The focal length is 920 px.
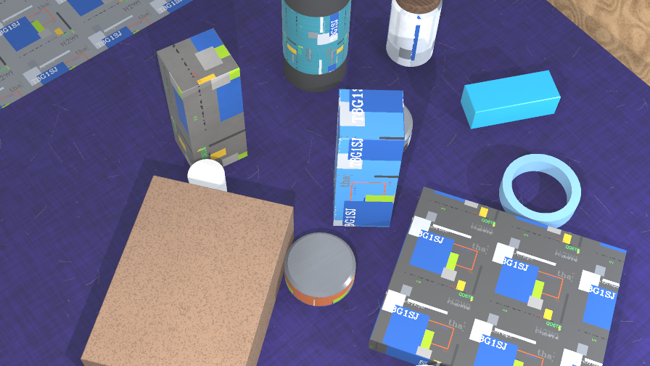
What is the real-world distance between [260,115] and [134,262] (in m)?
0.301

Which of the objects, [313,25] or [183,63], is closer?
[183,63]

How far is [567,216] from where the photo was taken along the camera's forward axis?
3.774 ft

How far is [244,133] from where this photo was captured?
1.162 meters

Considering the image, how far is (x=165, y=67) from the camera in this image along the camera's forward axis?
1051 millimetres

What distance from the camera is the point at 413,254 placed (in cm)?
110.8

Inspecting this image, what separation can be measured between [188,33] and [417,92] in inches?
13.22

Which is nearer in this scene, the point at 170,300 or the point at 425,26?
the point at 170,300

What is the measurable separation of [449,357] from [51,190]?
54.0cm

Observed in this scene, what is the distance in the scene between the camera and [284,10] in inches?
45.53

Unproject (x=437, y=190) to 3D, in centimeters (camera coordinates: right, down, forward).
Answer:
(14.5, 1.0, 118.9)

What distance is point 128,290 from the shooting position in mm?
1020

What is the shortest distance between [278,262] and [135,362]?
0.196m

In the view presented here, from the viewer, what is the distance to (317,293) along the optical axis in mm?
1075

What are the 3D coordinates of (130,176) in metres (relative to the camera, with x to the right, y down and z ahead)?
(-0.250, -0.008, 1.189)

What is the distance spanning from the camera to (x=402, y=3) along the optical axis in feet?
3.897

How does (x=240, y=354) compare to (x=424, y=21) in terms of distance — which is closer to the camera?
(x=240, y=354)
